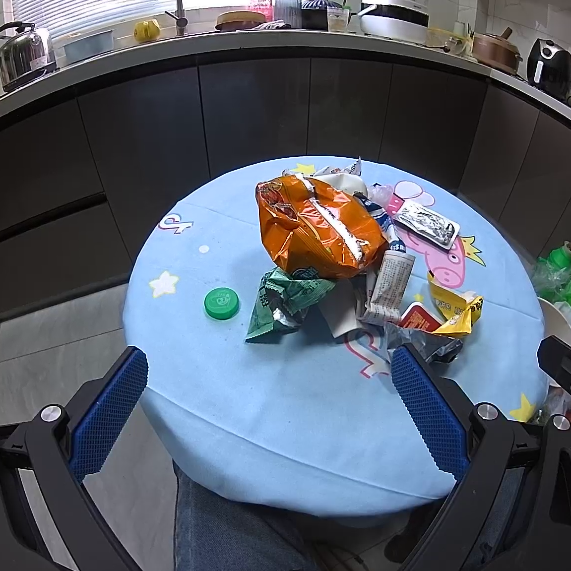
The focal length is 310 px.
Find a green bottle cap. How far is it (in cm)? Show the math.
Position in the image: (220, 301)
Edges: (204, 303), (238, 303)
Span in pixels = 238 − 204 = 34 px
Physical span ≈ 3.7 cm
Depth = focal length × physical span ÷ span in pixels = 310 × 3.7 ÷ 34 = 33.7 cm
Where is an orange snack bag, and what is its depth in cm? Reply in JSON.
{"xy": [308, 209], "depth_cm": 32.2}
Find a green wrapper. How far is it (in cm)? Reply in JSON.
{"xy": [284, 299], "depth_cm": 25.5}
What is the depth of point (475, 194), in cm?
137.9
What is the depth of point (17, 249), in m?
0.772
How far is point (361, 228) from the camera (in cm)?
30.2
